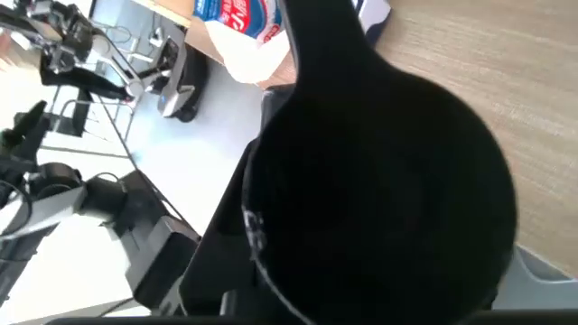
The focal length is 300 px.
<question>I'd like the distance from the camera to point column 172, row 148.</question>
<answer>Approximately 2400 millimeters.</answer>
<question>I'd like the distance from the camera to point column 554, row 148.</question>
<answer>Approximately 304 millimeters.</answer>
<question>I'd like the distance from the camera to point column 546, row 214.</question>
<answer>Approximately 302 millimeters.</answer>
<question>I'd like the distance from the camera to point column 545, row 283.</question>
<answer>Approximately 848 millimeters.</answer>
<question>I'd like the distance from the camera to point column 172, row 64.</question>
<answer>Approximately 2118 millimeters.</answer>
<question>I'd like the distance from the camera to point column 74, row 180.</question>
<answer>Approximately 556 millimeters.</answer>
